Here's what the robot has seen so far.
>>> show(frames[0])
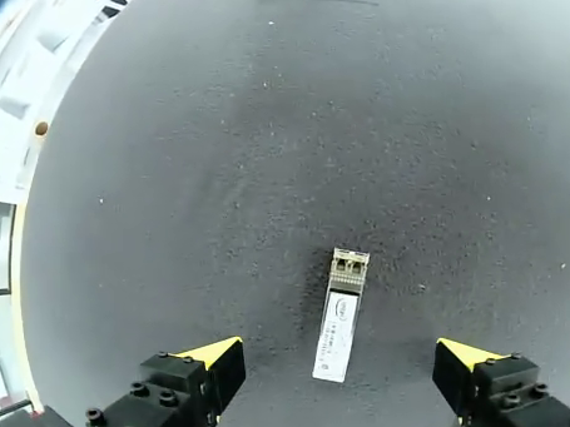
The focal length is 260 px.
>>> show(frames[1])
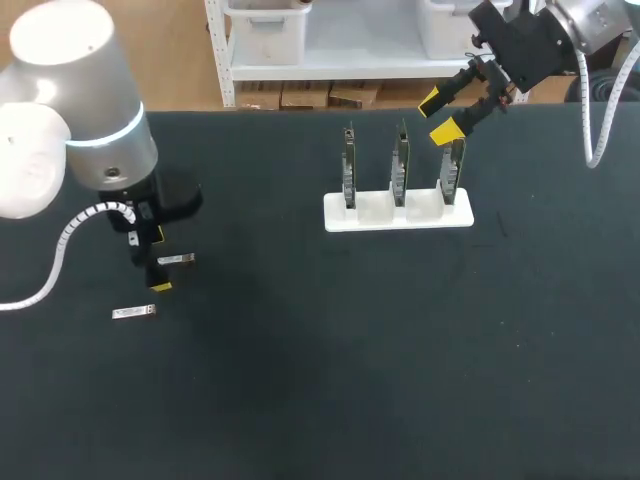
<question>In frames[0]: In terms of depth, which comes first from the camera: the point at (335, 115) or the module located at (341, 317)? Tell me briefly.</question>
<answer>The closer one is the module located at (341, 317).</answer>
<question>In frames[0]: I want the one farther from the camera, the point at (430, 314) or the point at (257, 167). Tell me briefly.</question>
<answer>I think the point at (257, 167).</answer>
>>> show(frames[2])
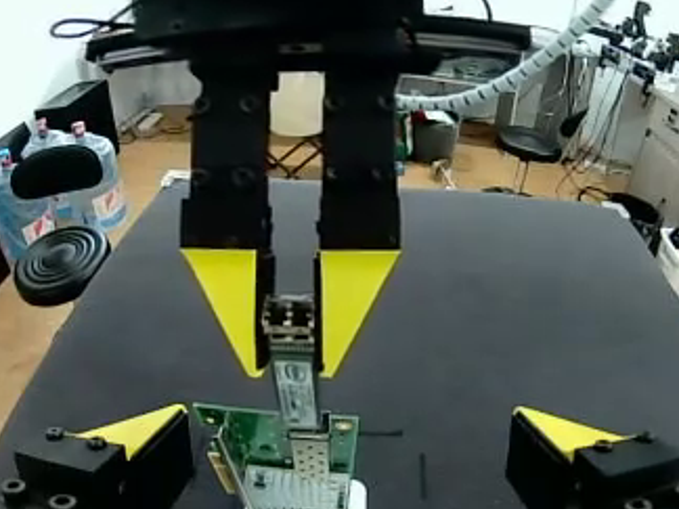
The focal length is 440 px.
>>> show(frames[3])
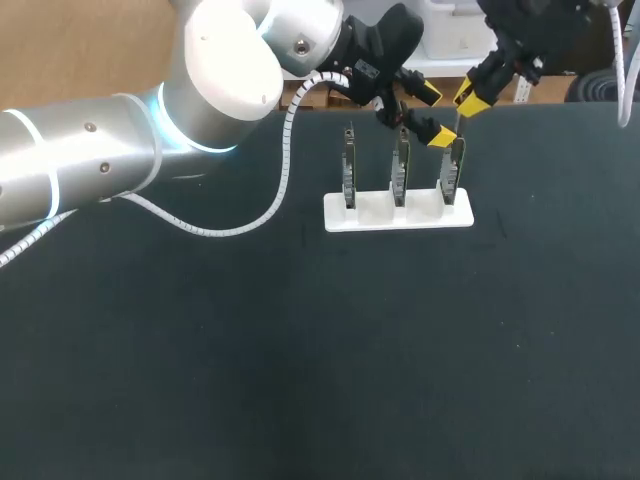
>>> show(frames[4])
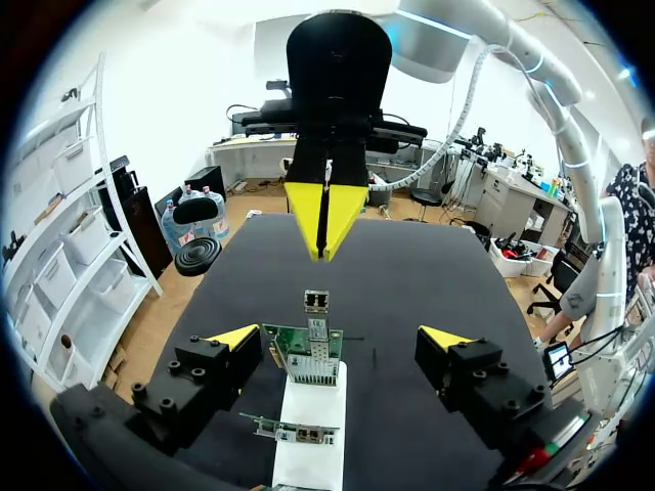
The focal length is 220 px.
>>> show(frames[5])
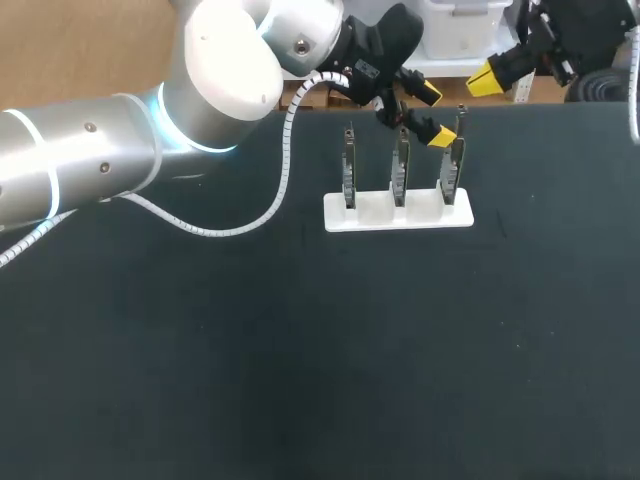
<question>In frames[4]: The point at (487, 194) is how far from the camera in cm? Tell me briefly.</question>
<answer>The camera is 159.7 centimetres from the point at (487, 194).</answer>
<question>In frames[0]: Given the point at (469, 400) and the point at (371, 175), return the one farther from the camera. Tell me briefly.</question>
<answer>The more distant is the point at (371, 175).</answer>
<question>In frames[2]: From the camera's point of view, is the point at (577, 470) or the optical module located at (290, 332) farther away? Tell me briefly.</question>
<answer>The optical module located at (290, 332), by depth.</answer>
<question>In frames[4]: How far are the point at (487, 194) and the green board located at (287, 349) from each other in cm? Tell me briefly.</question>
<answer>Somewhere around 210.7 centimetres.</answer>
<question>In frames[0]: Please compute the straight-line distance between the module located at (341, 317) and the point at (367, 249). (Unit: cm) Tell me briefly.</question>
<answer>approx 3.1 centimetres</answer>
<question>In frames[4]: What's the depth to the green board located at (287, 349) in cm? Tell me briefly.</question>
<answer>Roughly 18.0 centimetres from the viewpoint.</answer>
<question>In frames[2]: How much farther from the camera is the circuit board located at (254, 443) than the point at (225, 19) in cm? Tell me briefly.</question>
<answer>Roughly 6.8 centimetres farther from the camera.</answer>
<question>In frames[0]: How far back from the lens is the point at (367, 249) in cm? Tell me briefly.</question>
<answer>10.8 centimetres from the camera.</answer>
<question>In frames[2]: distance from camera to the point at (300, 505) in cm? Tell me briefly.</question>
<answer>Estimated at 21.2 centimetres.</answer>
